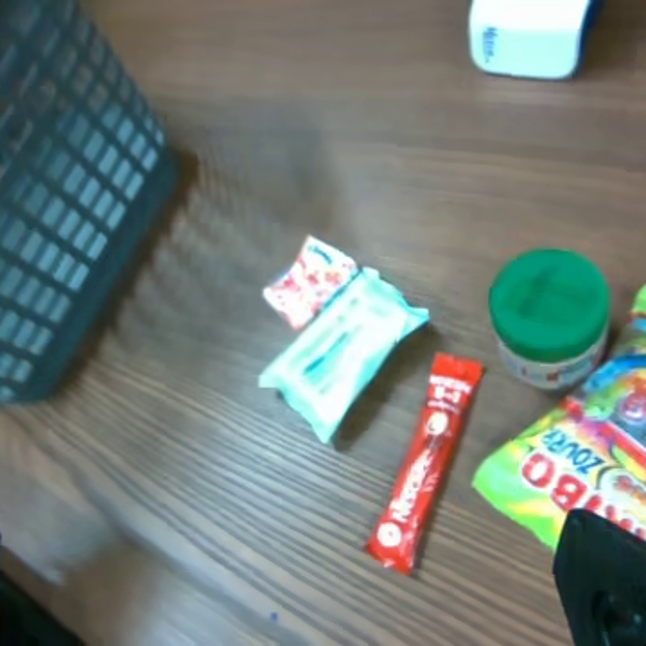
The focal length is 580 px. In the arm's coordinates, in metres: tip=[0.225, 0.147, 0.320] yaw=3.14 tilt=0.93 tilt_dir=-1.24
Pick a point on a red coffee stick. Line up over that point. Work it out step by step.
Red coffee stick: pixel (454, 375)
Going straight down, the gripper lands at: (481, 575)
Error right in the picture ≈ 0.000 m
Error up in the picture ≈ 0.134 m
Picture right, in the arm's axes = (cos(yaw), sin(yaw)) = (cos(3.14), sin(3.14)) = (-1.000, 0.002)
Picture up, in the arm's axes = (-sin(yaw), cos(yaw)) = (-0.002, -1.000)
Move = error right × picture right + error up × picture up = 0.000 × (-1.000, 0.002) + 0.134 × (-0.002, -1.000) = (0.000, -0.134) m
Target = tip + move = (0.225, 0.147) + (0.000, -0.134) = (0.225, 0.013) m
Length of the move = √(0.000² + (-0.134)²) = 0.134 m
Lined up to begin with (within 0.02 m)? 0.134 ≥ 0.02, so no
